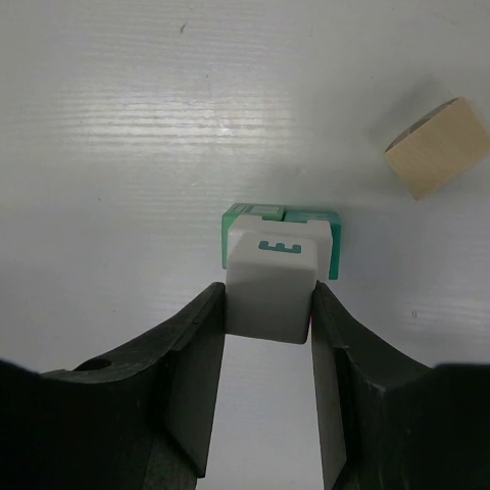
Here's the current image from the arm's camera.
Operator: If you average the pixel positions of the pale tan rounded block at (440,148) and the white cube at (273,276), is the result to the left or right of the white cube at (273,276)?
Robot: right
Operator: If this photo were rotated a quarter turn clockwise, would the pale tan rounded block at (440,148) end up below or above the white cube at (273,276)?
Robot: below
